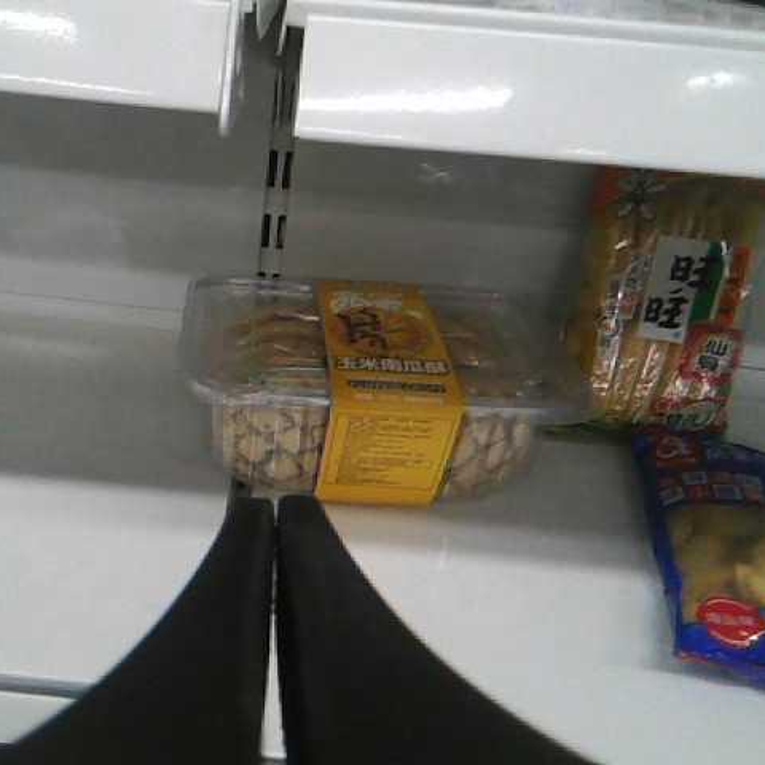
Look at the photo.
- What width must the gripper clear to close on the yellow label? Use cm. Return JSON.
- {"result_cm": 7.3}
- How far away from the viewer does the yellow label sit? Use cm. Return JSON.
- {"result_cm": 43.0}
